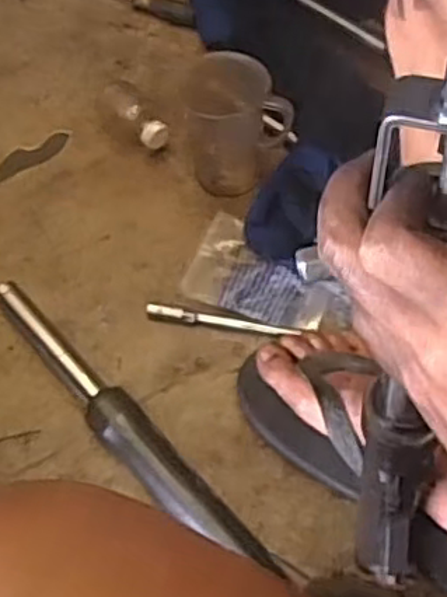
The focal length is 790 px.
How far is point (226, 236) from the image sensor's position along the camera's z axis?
2.702ft

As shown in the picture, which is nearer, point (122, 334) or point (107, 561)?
point (107, 561)

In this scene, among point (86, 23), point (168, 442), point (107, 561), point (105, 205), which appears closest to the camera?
point (107, 561)

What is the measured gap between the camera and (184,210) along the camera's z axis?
863 millimetres

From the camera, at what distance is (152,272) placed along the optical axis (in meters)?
0.81

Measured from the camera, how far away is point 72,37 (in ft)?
3.40

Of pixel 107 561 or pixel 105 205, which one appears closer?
pixel 107 561

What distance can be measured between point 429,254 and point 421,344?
0.03 metres

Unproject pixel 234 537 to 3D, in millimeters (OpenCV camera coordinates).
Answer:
(9, 176, 634)

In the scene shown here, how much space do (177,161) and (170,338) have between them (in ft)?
0.76

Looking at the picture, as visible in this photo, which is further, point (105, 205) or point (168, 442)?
point (105, 205)

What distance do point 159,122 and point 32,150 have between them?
16.4 cm

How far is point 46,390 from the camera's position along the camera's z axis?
29.75 inches

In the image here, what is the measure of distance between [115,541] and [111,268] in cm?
60.4

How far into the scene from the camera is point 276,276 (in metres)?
0.79

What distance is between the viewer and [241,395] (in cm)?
72.5

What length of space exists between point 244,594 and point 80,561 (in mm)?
50

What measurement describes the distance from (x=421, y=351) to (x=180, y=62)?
821mm

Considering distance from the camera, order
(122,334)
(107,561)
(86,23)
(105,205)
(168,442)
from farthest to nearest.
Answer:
(86,23), (105,205), (122,334), (168,442), (107,561)

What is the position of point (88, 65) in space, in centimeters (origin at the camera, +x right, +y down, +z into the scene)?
(-17.4, -30.0, 99.4)

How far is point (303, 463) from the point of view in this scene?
69.3 centimetres

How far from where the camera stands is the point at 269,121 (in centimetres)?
88.0

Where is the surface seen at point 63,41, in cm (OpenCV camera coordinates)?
(-21.5, -34.4, 103.1)
